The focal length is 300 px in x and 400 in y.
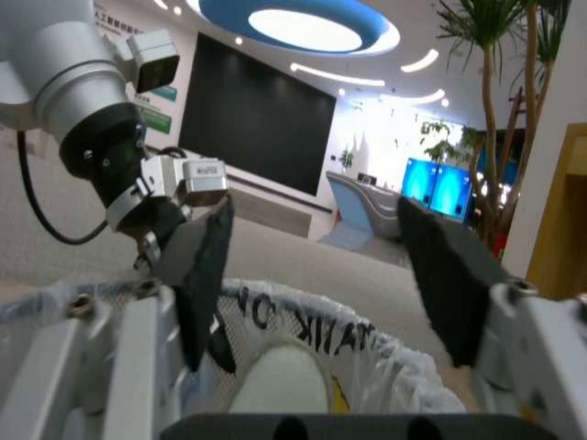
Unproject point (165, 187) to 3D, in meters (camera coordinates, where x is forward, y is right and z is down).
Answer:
(0.239, -0.104, -0.021)

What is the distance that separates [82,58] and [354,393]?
0.291 m

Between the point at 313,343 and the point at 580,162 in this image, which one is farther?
the point at 580,162

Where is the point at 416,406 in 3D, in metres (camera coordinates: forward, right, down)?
(0.186, 0.079, 0.089)

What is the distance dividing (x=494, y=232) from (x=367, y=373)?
2.004 metres

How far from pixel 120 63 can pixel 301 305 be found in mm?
225

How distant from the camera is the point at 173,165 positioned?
9.73 inches

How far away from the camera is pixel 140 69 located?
0.262 metres

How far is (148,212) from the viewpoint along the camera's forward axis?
236 mm

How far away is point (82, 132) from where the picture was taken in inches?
8.78

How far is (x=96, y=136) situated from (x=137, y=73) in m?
0.065

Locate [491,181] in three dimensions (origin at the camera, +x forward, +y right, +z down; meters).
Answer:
(1.940, 1.332, -0.200)

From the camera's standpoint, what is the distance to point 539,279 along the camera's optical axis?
2.532 feet

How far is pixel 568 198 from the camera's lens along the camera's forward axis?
75.7 centimetres

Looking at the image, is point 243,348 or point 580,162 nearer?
point 243,348

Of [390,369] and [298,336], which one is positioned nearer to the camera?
[390,369]

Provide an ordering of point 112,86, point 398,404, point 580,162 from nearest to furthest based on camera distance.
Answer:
point 398,404, point 112,86, point 580,162

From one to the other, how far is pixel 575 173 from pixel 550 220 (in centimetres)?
10.6

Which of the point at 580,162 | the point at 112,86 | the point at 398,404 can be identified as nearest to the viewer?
the point at 398,404

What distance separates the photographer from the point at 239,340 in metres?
0.259

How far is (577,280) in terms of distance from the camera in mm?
811

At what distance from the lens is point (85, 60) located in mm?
230
